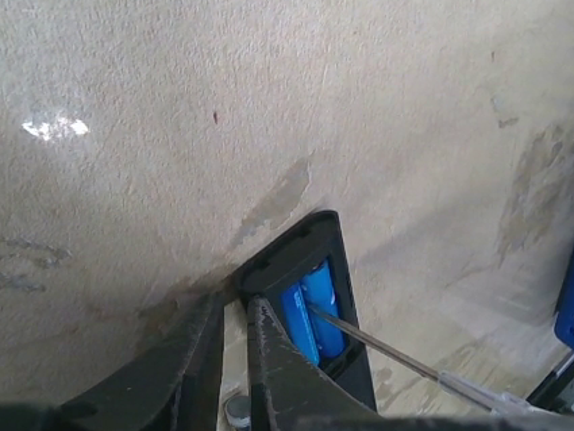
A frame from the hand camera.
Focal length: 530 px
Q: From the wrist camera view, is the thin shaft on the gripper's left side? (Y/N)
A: N
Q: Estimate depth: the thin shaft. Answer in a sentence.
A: I'd estimate 17.7 cm.
